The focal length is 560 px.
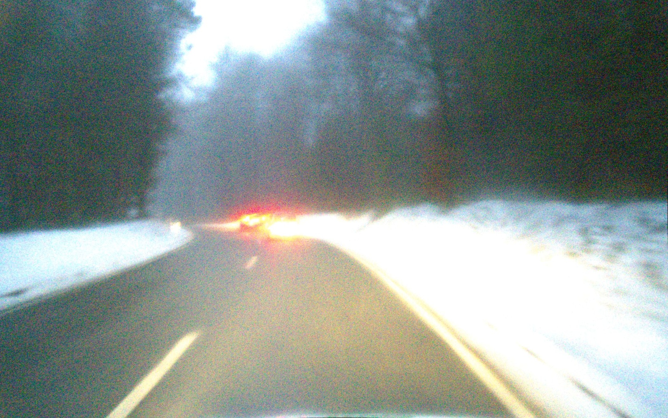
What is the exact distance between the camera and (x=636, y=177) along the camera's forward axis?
1131 centimetres

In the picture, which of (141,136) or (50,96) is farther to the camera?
(141,136)

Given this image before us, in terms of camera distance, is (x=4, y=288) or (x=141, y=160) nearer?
(x=4, y=288)

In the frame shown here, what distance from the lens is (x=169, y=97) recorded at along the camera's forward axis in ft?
97.4

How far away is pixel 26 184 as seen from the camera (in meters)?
21.5

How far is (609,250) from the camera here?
8.79 metres

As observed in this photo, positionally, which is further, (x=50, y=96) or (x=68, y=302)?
(x=50, y=96)

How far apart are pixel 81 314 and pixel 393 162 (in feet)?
94.1

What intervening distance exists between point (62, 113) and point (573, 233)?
70.1 ft

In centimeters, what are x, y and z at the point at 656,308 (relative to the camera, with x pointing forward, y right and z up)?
(653, 368, -114)

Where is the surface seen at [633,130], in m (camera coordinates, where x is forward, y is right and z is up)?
(11.14, 5.83, 1.42)

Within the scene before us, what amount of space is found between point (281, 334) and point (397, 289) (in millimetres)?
4088

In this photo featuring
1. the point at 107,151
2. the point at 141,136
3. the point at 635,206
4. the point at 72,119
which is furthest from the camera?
the point at 141,136

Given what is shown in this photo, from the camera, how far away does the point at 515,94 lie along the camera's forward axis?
18240mm

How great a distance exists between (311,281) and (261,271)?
7.77 ft

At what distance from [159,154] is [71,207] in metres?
13.6

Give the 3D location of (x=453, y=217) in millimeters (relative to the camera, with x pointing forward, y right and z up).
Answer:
(19932, 4047, -410)

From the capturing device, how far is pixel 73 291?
1089 centimetres

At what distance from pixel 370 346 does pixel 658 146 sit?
34.3ft

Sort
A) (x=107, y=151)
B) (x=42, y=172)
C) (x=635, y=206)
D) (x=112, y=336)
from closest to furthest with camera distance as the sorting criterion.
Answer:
(x=112, y=336) → (x=635, y=206) → (x=42, y=172) → (x=107, y=151)

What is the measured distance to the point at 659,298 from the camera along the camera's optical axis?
6.63m

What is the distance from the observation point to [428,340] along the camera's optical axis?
6353 millimetres

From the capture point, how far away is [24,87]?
21.4m
